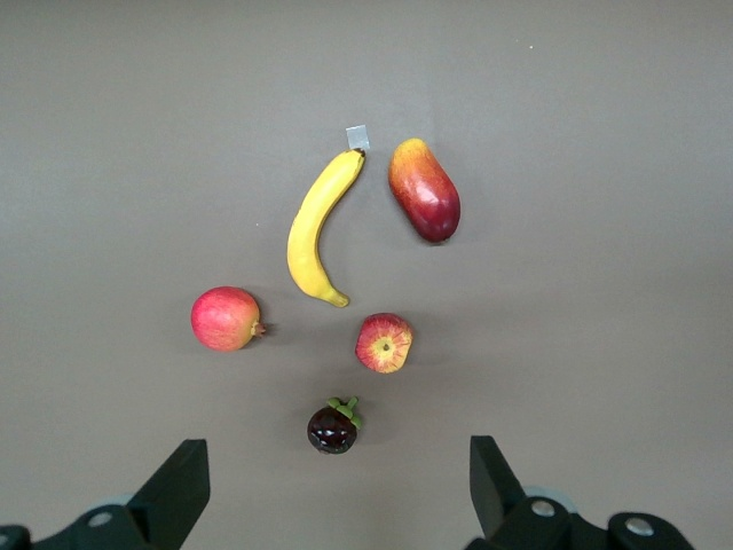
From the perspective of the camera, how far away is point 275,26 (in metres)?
0.516

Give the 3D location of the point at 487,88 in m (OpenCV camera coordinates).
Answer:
(0.138, -0.225, 0.520)

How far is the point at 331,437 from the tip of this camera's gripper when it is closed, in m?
0.391

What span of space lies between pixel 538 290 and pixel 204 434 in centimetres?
47.5

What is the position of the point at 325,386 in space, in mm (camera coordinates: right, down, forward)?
(-57, 139, 577)

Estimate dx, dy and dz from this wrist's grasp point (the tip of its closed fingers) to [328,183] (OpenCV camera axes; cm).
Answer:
(-3.8, -17.2, 34.3)

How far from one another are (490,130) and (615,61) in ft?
0.531

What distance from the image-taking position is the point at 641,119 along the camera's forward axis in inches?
20.47

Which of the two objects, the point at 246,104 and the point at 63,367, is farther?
the point at 63,367

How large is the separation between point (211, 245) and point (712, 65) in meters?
0.630

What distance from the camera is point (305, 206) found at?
51.3 cm

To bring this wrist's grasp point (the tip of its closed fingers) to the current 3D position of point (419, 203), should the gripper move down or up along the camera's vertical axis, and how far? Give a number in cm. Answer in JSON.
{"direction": "up", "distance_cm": 14.6}

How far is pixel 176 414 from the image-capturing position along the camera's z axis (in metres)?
0.588

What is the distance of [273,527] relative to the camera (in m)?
0.608

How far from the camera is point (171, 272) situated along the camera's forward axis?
561 mm

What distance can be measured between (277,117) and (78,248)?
0.997 ft

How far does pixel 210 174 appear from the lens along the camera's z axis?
54.2cm

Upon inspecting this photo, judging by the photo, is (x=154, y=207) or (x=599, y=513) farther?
(x=599, y=513)

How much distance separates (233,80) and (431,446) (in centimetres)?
52.1

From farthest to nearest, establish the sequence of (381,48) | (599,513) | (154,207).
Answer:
(599,513) > (154,207) > (381,48)

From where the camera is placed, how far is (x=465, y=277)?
21.74 inches

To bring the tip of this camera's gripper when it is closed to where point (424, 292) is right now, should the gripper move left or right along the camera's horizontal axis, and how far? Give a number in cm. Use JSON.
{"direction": "right", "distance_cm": 7.8}

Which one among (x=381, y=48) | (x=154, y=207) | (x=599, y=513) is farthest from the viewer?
(x=599, y=513)

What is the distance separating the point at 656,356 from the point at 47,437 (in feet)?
2.663

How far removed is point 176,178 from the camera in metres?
0.544

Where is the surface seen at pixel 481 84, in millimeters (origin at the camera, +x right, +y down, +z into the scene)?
(131, -230, 519)

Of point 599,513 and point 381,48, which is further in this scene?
point 599,513
